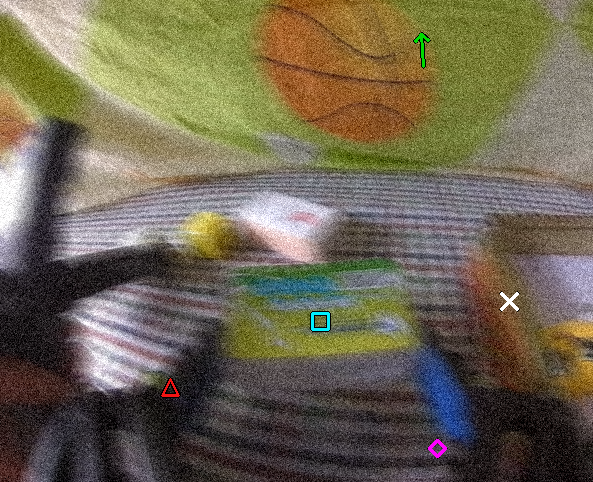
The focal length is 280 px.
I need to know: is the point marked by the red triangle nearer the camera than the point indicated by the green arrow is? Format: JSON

{"answer": true}

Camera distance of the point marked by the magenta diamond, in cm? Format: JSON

{"answer_cm": 9.4}

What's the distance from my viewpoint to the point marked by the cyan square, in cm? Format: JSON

{"answer_cm": 9.9}

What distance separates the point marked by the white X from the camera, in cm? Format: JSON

{"answer_cm": 10.6}

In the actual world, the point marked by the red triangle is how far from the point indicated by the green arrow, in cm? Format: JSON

{"answer_cm": 28.6}

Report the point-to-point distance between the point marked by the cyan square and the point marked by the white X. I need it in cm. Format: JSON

{"answer_cm": 9.7}

